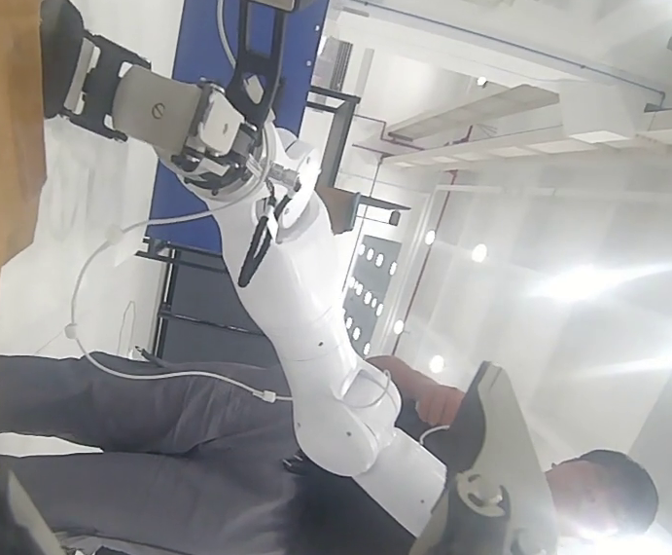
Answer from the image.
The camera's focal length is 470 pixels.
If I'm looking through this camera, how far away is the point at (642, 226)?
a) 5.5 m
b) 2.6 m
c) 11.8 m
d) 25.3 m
a
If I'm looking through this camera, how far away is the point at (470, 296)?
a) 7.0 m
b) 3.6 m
a
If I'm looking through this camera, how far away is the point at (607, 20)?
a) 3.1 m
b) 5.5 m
b
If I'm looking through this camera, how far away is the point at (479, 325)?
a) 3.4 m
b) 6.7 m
b
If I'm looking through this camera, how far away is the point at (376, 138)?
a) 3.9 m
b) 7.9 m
b
